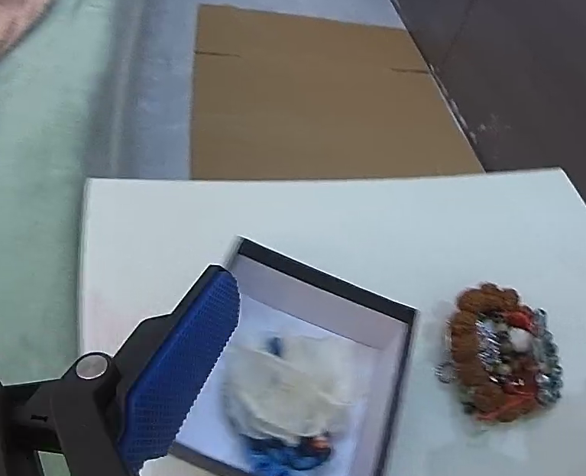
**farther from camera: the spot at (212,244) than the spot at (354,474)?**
Yep.

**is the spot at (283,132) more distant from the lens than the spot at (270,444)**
Yep.

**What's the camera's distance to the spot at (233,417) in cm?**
Roughly 23.9cm.

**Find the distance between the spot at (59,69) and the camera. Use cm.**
Roughly 38.2cm.

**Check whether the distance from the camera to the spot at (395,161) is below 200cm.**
Yep.

